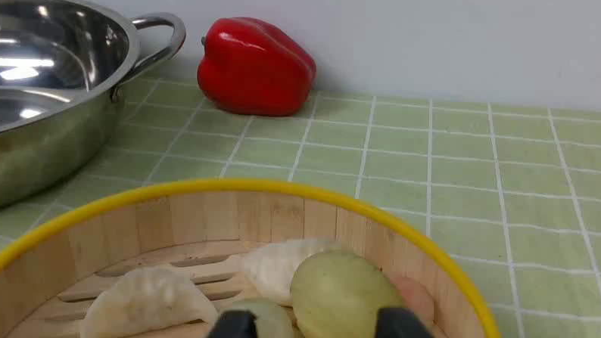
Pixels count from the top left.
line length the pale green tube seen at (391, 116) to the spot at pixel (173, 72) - Pale green tube not found
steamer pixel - (153, 221)
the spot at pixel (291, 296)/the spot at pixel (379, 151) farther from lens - The spot at pixel (379, 151)
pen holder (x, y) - No pen holder in view
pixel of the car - Not in the image
